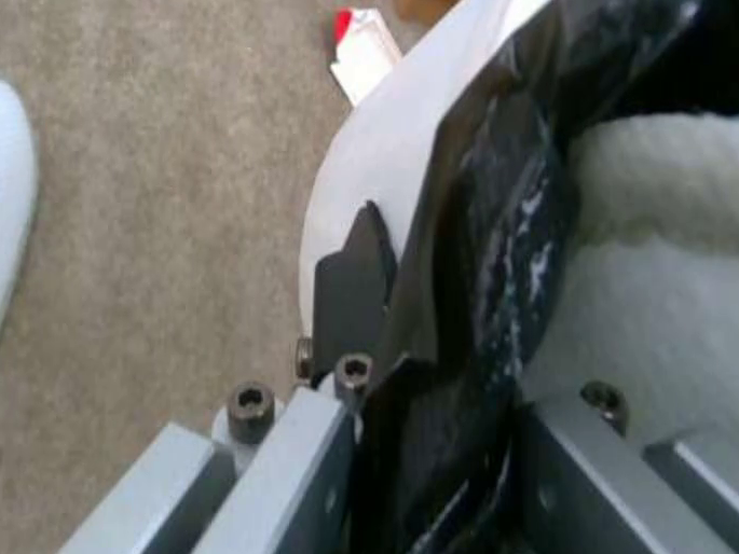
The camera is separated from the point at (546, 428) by 85 millimetres.
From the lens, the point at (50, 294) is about 357 millimetres away.
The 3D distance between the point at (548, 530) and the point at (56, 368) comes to 353 millimetres.
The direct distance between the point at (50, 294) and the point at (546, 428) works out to 371 millimetres.
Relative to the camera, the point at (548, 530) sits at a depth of 86 millimetres.
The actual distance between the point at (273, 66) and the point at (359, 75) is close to 102 millimetres.
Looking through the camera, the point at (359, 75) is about 603 millimetres away.
